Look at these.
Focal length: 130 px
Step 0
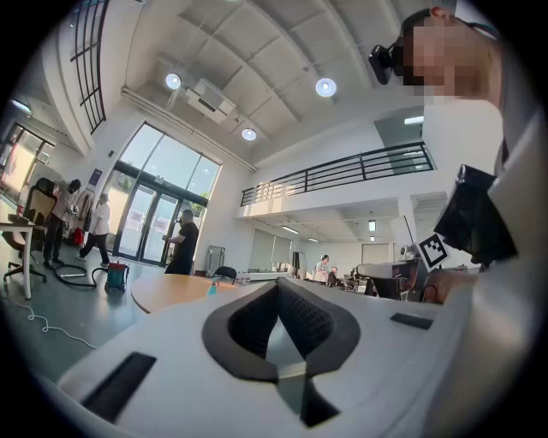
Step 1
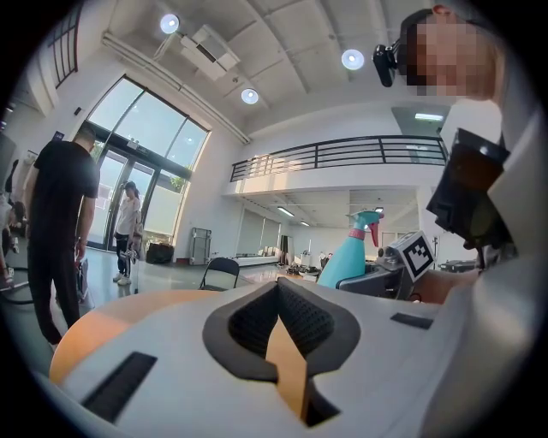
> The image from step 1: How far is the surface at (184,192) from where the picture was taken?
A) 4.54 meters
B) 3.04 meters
B) 3.04 meters
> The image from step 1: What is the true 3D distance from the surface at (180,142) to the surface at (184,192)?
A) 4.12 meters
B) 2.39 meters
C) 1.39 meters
C) 1.39 meters
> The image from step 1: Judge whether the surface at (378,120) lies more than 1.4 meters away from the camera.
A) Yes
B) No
A) Yes
